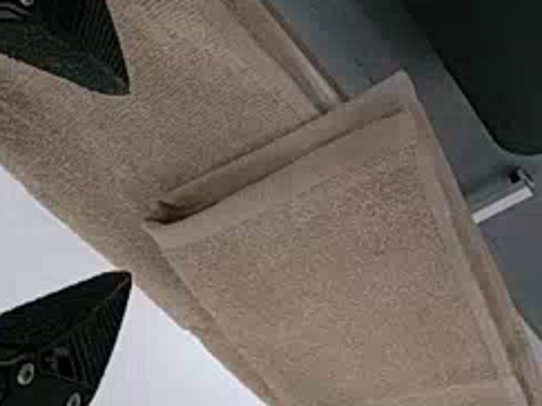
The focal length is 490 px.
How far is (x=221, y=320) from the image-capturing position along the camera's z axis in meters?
0.31

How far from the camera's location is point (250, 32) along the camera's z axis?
222mm

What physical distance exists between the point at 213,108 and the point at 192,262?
0.09 metres

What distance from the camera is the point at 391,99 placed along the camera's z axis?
23.3 cm

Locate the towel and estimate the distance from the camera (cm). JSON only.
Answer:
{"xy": [331, 293], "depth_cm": 29.0}

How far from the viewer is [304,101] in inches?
9.32

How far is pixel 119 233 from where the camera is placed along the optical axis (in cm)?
28.7

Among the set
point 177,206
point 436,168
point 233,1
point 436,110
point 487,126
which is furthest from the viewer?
point 436,110

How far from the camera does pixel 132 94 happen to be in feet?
0.80

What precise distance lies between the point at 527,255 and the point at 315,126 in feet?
4.04

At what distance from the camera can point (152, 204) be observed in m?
0.28

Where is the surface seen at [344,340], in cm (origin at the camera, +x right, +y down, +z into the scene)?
(4.8, 8.8, 31.1)

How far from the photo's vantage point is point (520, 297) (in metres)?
1.35

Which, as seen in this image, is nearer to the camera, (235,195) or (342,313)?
(235,195)

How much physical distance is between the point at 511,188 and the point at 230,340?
0.96 meters

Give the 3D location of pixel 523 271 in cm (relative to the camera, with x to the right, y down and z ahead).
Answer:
(69.5, 18.8, 129.1)

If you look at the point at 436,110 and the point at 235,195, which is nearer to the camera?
the point at 235,195

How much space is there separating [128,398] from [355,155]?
31.4 cm
